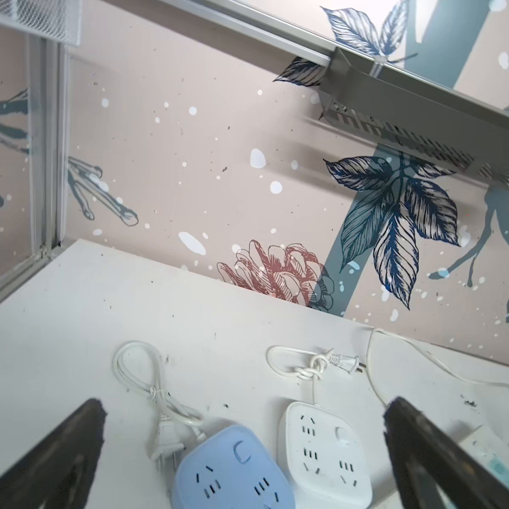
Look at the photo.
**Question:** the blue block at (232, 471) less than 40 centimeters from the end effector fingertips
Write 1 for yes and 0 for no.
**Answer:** 1

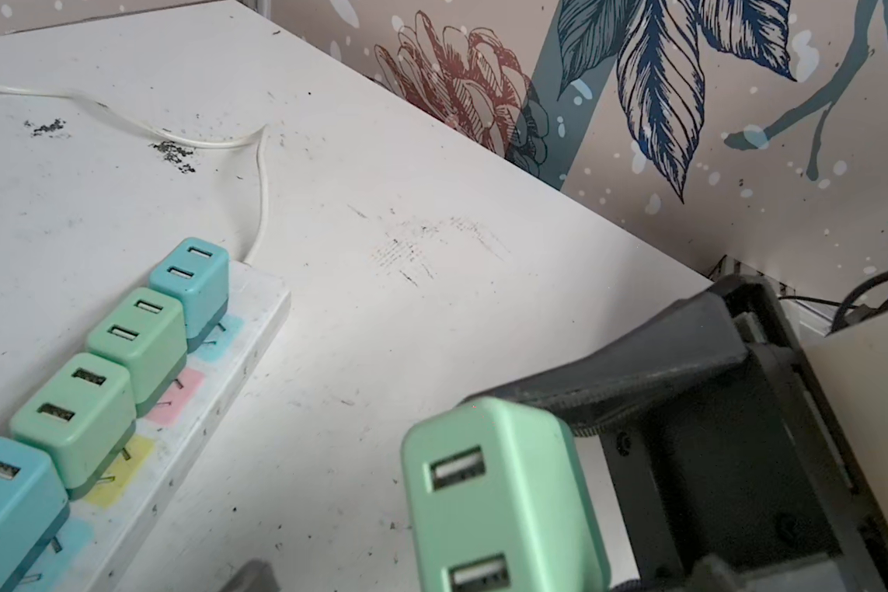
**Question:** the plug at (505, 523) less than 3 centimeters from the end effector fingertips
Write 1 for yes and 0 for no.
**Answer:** 1

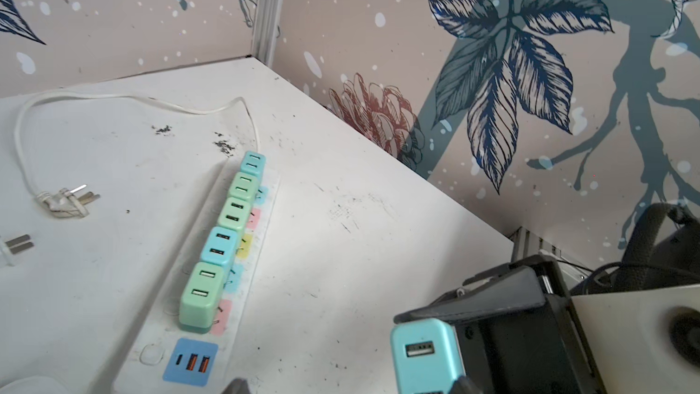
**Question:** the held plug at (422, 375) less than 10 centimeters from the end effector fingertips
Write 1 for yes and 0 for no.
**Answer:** 1

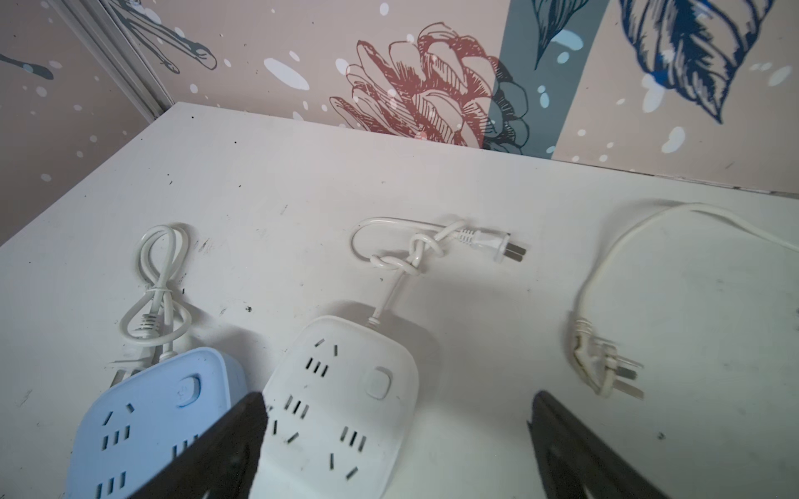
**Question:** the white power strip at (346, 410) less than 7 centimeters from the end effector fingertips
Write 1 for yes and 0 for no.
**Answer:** 0

